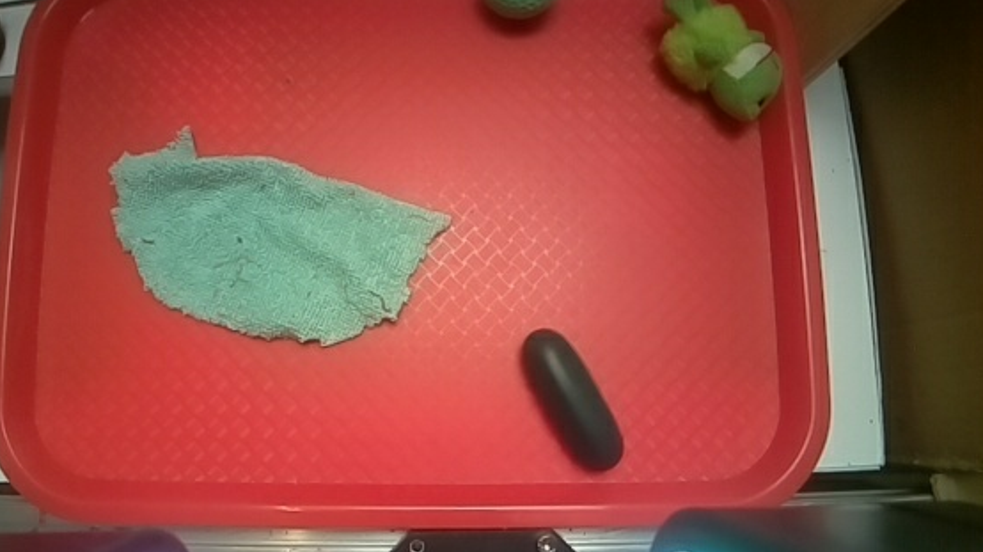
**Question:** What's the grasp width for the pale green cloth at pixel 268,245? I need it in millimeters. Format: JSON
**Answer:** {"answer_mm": 90}

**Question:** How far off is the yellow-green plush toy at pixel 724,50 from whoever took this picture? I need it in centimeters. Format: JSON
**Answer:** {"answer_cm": 27.5}

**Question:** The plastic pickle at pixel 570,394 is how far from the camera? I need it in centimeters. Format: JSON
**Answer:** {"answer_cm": 27.1}

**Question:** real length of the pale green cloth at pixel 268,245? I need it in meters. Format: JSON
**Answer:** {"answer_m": 0.163}

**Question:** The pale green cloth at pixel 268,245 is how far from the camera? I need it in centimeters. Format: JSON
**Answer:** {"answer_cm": 29.7}

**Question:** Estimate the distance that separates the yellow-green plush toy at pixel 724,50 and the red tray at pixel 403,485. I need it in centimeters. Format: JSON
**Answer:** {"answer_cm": 26.6}

